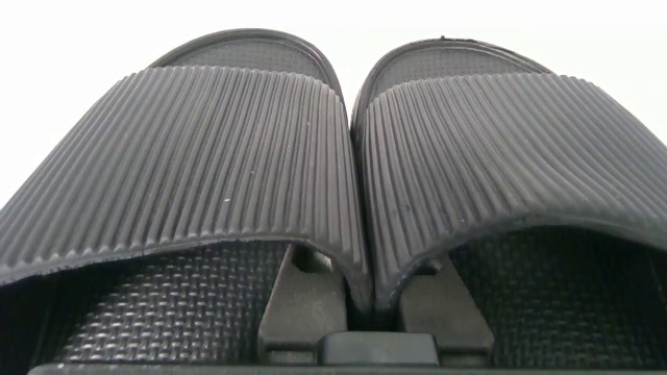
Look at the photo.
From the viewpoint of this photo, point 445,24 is 0.274 meters away.
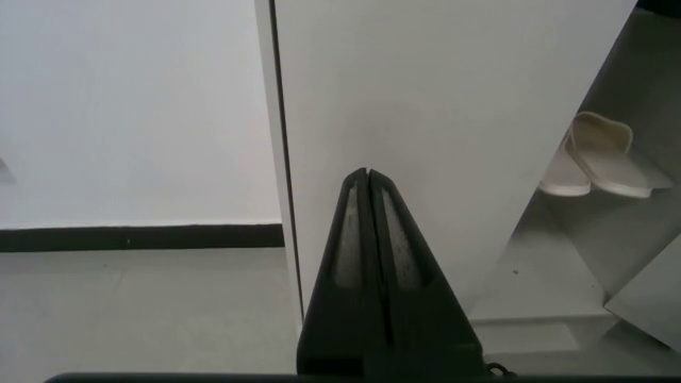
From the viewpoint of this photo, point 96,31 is 0.537 meters away.
